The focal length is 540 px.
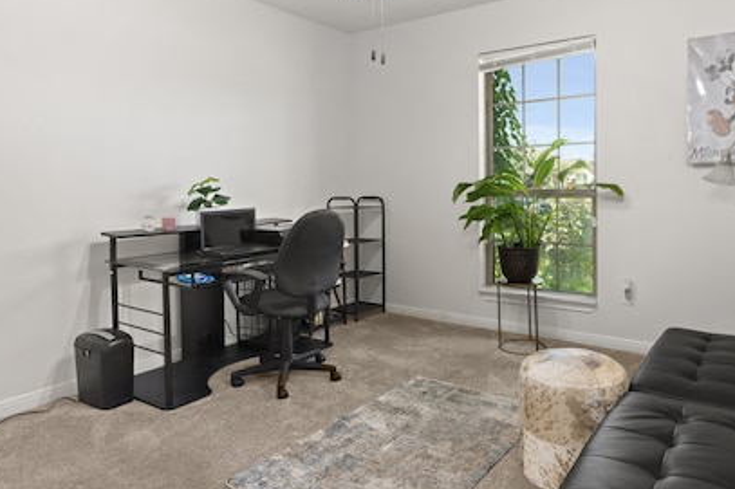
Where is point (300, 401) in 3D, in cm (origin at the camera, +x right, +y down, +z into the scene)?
(-34, 84, 309)

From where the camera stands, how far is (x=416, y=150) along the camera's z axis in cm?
465

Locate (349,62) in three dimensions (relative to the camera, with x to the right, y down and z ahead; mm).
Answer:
(-152, -1719, 5038)

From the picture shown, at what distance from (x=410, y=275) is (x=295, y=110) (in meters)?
1.72

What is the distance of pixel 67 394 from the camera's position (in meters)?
3.39

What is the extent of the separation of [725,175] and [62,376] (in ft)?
13.0

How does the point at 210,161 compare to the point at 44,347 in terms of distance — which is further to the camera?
the point at 210,161

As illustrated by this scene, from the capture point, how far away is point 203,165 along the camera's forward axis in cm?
394

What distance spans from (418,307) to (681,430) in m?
3.24

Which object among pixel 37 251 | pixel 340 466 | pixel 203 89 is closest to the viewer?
pixel 340 466

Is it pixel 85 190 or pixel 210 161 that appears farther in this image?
pixel 210 161

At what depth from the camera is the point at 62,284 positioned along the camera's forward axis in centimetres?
334

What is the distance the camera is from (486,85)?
425 centimetres

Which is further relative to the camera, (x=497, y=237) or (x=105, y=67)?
(x=497, y=237)

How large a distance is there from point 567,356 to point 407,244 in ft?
8.66

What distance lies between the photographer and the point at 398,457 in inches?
96.0

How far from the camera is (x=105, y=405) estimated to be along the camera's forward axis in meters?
3.12

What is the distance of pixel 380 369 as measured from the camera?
3.54 metres

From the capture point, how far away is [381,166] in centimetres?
493

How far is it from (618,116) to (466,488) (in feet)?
8.63

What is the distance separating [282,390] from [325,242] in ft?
2.76

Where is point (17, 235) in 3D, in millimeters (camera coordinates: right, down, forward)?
(-1815, -65, 3136)

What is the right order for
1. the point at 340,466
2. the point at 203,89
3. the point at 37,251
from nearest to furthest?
the point at 340,466, the point at 37,251, the point at 203,89
